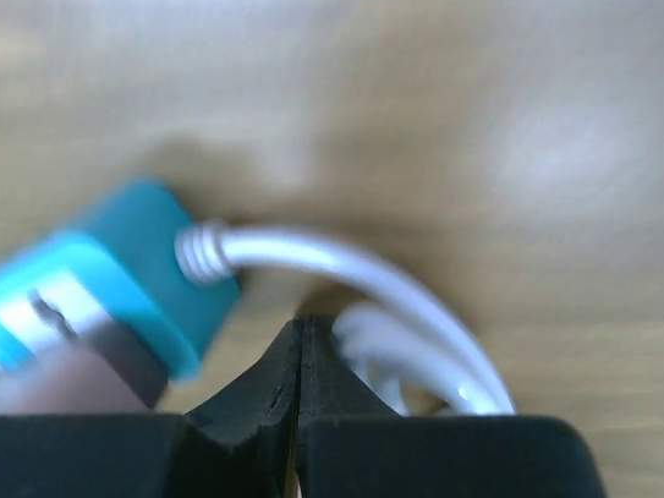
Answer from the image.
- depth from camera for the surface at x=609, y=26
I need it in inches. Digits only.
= 3.9
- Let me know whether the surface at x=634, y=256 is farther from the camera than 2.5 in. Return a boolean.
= true
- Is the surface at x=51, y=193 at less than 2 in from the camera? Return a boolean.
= false
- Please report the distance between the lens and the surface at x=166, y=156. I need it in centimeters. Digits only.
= 13.0
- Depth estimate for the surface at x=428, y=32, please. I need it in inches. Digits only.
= 4.1
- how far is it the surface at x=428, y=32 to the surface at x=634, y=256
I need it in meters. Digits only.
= 0.077
